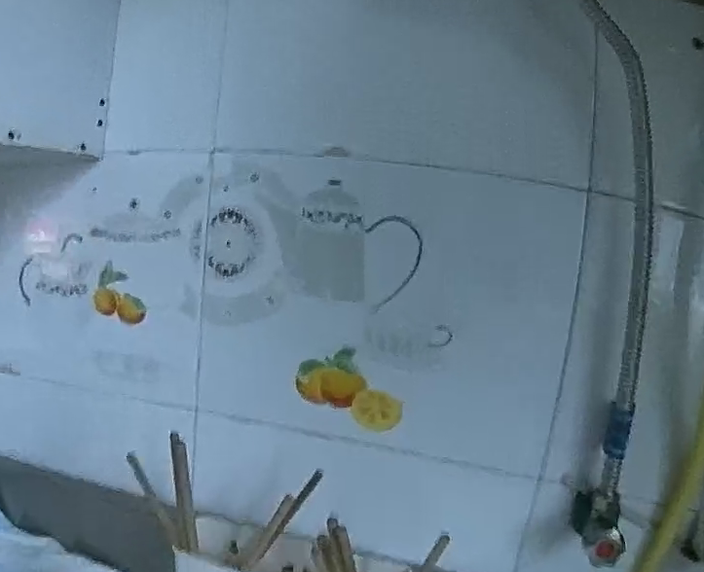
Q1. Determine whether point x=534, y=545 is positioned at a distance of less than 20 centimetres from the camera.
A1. No.

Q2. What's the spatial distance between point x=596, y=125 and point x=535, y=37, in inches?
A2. About 3.5 inches.

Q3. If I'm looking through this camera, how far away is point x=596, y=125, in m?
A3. Approximately 0.465 metres.

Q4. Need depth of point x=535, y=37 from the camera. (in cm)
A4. Approximately 47.1 centimetres.

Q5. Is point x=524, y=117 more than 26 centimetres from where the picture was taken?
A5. Yes.

